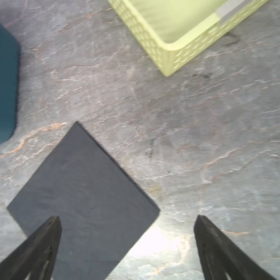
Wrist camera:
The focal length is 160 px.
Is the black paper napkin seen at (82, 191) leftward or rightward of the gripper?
Left.

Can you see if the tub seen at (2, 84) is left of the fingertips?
Yep.

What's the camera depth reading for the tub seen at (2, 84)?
Approx. 26.6 centimeters.

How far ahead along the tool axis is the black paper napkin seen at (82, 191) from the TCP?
Approx. 13.2 centimeters.

